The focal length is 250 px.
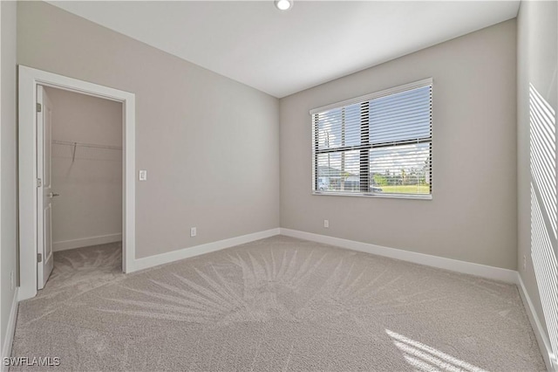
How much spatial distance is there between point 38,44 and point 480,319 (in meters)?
4.43

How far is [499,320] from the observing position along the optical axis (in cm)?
190

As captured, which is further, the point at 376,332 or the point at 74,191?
the point at 74,191

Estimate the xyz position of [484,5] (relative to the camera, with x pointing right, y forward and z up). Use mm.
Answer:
(1927, 2357, 1690)

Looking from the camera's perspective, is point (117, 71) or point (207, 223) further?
point (207, 223)

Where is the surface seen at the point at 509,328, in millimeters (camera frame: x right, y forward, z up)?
(1641, 1787, -1014)

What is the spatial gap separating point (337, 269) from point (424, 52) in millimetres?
2855

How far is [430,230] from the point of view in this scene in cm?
308

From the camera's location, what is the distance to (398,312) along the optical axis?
6.64 feet

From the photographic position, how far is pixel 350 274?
111 inches

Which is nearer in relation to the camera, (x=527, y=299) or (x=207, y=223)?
(x=527, y=299)

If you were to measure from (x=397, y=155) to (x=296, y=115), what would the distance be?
6.42ft

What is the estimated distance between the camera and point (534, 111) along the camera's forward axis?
183 cm

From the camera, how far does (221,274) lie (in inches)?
111

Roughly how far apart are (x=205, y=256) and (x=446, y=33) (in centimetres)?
399

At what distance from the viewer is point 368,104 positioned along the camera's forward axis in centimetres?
367

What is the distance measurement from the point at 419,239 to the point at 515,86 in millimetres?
1885

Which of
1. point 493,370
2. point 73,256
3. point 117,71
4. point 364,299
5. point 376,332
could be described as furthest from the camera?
point 73,256

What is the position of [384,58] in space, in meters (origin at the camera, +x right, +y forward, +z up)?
(1.41, 3.33, 1.68)

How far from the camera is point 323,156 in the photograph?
169 inches

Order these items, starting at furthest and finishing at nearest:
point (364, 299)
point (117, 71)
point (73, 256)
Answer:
point (73, 256)
point (117, 71)
point (364, 299)

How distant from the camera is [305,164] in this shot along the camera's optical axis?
14.7ft

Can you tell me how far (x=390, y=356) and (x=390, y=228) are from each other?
84.1 inches
